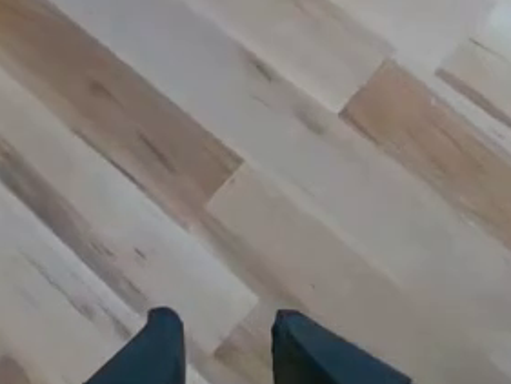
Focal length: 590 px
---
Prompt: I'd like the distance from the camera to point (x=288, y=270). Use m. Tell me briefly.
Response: Point (x=288, y=270) appears at a camera distance of 0.273m.

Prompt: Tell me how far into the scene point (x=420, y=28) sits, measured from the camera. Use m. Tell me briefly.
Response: The estimated depth of point (x=420, y=28) from the camera is 0.299m.

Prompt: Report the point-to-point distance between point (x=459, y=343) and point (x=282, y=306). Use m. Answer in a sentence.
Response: The vector from point (x=459, y=343) to point (x=282, y=306) has a length of 0.076m.

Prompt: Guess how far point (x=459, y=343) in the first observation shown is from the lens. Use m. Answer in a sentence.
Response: The estimated depth of point (x=459, y=343) in the first observation shown from the camera is 0.262m.

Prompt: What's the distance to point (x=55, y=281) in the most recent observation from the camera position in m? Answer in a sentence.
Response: Along the camera's viewing axis, point (x=55, y=281) in the most recent observation is 0.275m out.

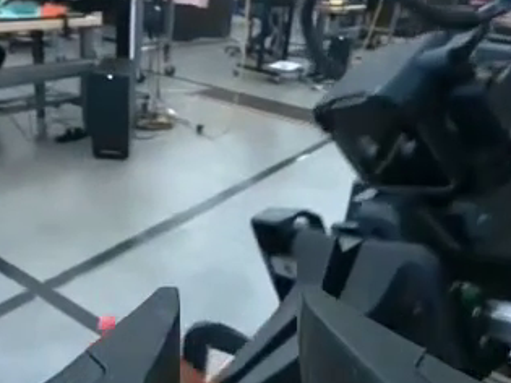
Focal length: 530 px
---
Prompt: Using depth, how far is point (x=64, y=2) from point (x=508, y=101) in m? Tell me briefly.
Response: Taking depth into account, point (x=64, y=2) and point (x=508, y=101) are 4.110m apart.

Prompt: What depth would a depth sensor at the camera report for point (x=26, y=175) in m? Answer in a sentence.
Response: Relative to the camera, point (x=26, y=175) sits at a depth of 3.169m.

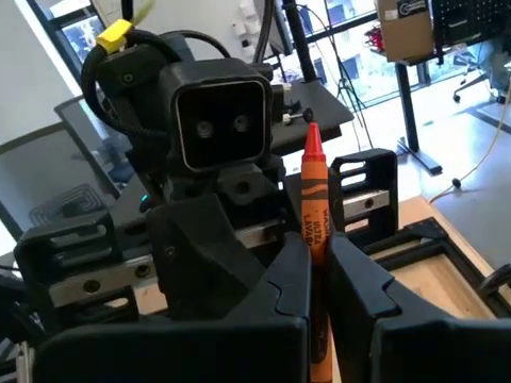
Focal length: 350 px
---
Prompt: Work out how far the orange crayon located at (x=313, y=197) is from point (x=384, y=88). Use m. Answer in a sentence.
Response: The Euclidean distance from the orange crayon located at (x=313, y=197) to point (x=384, y=88) measures 3.622m.

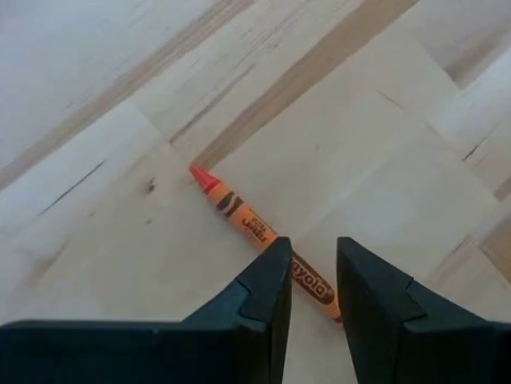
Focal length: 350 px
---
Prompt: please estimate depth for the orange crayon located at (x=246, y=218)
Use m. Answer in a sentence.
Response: The orange crayon located at (x=246, y=218) lies at roughly 0.133m from the camera.

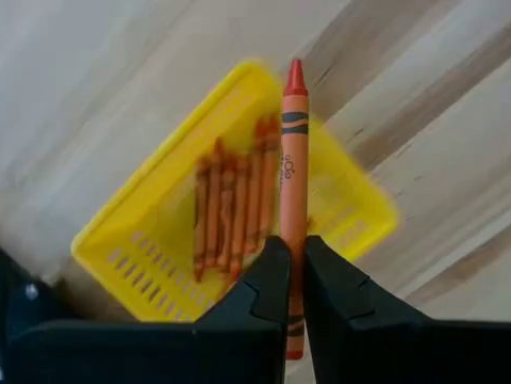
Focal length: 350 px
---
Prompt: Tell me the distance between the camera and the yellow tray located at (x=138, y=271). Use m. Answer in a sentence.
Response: Looking through the camera, the yellow tray located at (x=138, y=271) is about 0.228m away.

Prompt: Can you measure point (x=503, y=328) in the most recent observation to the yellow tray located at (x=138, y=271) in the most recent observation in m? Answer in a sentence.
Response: In the real scene, point (x=503, y=328) in the most recent observation and the yellow tray located at (x=138, y=271) in the most recent observation are separated by 0.222m, point to point.

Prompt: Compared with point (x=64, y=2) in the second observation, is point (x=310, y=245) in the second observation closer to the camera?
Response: yes

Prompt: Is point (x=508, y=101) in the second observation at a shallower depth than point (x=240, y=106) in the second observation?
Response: yes

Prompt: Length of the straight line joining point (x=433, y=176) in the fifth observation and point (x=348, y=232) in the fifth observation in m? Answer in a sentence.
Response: From point (x=433, y=176) in the fifth observation to point (x=348, y=232) in the fifth observation it is 0.073m.

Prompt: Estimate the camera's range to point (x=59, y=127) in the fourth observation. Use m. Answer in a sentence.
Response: Measured from the camera, point (x=59, y=127) in the fourth observation is 0.140m away.

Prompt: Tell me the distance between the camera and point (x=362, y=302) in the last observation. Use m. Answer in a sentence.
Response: The camera depth at point (x=362, y=302) in the last observation is 0.064m.

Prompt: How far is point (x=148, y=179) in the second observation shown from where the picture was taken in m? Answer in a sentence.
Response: The estimated depth of point (x=148, y=179) in the second observation shown from the camera is 3.339m.

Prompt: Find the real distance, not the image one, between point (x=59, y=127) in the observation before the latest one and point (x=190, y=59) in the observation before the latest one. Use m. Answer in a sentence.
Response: The Euclidean distance from point (x=59, y=127) in the observation before the latest one to point (x=190, y=59) in the observation before the latest one measures 0.057m.

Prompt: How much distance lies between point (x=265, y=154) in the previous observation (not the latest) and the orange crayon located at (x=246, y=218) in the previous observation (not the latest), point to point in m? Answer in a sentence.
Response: The orange crayon located at (x=246, y=218) in the previous observation (not the latest) lies at a distance from point (x=265, y=154) in the previous observation (not the latest) of about 0.027m.

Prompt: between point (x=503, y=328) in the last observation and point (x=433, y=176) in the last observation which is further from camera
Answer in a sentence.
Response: Ranking point (x=503, y=328) in the last observation and point (x=433, y=176) in the last observation by depth, the farther comes out as point (x=433, y=176) in the last observation.

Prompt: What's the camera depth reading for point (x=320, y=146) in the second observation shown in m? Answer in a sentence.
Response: The distance from the camera to point (x=320, y=146) in the second observation shown comes out to 4.347m.

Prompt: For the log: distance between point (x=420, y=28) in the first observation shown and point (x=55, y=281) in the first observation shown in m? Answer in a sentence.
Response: The Euclidean distance from point (x=420, y=28) in the first observation shown to point (x=55, y=281) in the first observation shown measures 0.214m.

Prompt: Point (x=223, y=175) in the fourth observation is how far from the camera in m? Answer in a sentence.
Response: The distance between the lens and point (x=223, y=175) in the fourth observation is 0.138m.

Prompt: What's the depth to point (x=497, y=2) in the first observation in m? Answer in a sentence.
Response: Measured from the camera, point (x=497, y=2) in the first observation is 0.300m away.

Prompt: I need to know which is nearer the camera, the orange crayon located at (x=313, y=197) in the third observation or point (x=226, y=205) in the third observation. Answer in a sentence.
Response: Of the orange crayon located at (x=313, y=197) in the third observation and point (x=226, y=205) in the third observation, the camera is closer to the orange crayon located at (x=313, y=197) in the third observation.

